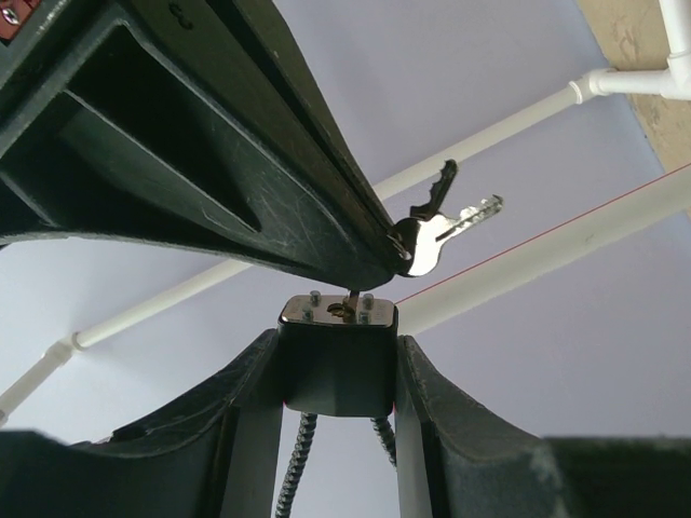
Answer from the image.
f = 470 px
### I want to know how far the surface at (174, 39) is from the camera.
approx. 3.2 inches

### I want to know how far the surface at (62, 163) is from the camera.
approx. 4.5 inches

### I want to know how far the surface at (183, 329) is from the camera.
approx. 28.6 inches

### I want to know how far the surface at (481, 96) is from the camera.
approx. 25.7 inches

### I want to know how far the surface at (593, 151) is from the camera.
approx. 25.0 inches

